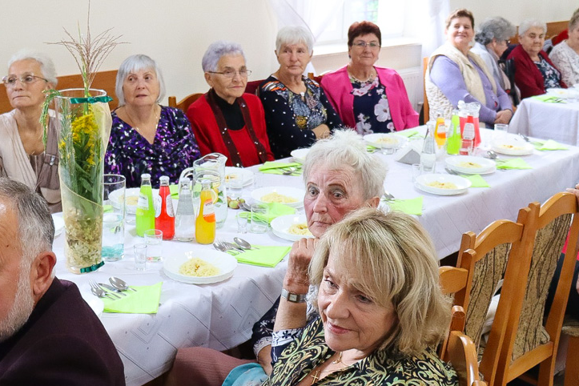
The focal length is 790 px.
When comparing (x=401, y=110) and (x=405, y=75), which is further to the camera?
(x=405, y=75)

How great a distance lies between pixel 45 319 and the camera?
4.78 ft

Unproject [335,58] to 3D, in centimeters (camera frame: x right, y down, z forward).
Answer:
(33, -97, 569)

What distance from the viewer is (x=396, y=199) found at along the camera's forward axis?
3.13 metres

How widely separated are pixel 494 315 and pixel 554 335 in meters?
0.39

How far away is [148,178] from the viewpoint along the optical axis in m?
2.62

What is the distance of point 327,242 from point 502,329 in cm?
87

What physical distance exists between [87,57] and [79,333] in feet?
8.67

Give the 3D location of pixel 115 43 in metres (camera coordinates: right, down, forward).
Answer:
(-0.96, -0.82, 4.27)

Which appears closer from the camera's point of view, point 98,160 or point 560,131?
point 98,160

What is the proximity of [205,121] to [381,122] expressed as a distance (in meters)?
1.34

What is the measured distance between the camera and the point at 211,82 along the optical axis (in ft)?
13.5

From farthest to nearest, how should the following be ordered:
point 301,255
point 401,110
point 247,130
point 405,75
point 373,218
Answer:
point 405,75 → point 401,110 → point 247,130 → point 301,255 → point 373,218

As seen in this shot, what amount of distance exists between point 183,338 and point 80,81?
239 centimetres

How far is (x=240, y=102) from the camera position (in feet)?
13.6

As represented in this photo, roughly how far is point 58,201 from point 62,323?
2.19 meters

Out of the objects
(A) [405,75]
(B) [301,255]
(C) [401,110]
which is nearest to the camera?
(B) [301,255]

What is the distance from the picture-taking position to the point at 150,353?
83.6 inches

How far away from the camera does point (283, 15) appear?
5.15 metres

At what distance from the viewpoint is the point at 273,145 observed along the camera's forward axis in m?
4.37

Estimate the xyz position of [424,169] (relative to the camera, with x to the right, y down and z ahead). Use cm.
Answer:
(59, -11, 353)

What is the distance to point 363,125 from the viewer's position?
4.87 metres

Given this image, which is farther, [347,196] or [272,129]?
[272,129]
